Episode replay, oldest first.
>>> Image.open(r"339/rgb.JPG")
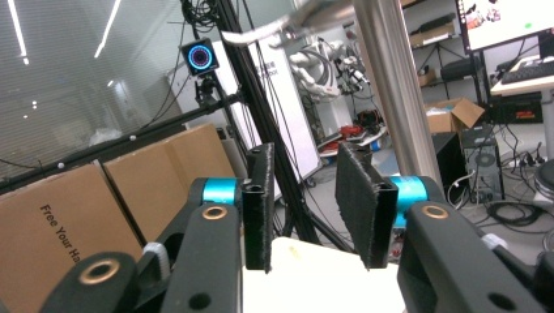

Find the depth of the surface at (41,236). 145 cm.
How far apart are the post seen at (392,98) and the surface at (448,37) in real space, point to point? 295 cm.
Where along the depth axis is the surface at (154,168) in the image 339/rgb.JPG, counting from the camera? 180 cm.
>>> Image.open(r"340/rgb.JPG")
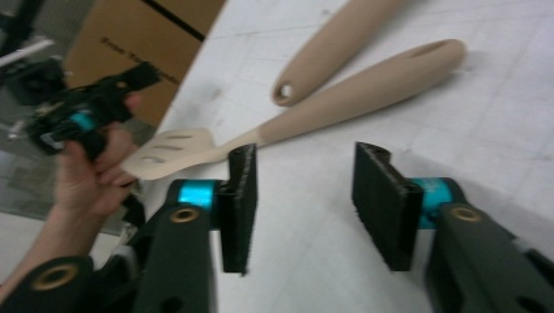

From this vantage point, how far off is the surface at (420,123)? 12 cm.
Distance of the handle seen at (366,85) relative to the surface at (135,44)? 183 cm.
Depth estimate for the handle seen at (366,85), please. 12 cm.
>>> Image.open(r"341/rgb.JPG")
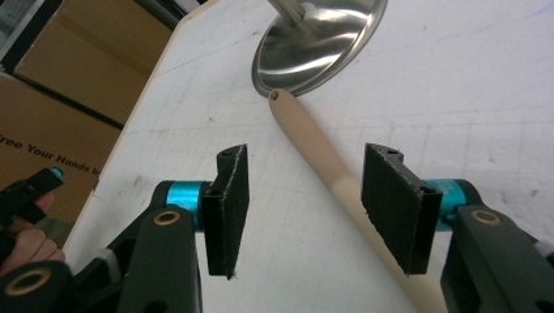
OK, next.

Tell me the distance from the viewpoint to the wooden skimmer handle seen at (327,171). 17 cm.
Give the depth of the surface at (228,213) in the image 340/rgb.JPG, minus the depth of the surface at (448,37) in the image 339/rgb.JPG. -240 cm.
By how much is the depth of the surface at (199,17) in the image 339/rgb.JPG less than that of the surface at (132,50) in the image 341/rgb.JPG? 57 cm.
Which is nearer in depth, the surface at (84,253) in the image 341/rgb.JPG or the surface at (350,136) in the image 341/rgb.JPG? The surface at (350,136) in the image 341/rgb.JPG.
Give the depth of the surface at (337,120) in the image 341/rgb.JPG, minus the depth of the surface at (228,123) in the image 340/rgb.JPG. -7 cm.
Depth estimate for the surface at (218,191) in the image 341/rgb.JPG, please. 7 cm.
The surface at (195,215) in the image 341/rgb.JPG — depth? 7 cm.
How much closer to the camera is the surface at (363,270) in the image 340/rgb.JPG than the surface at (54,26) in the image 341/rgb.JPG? 144 cm.
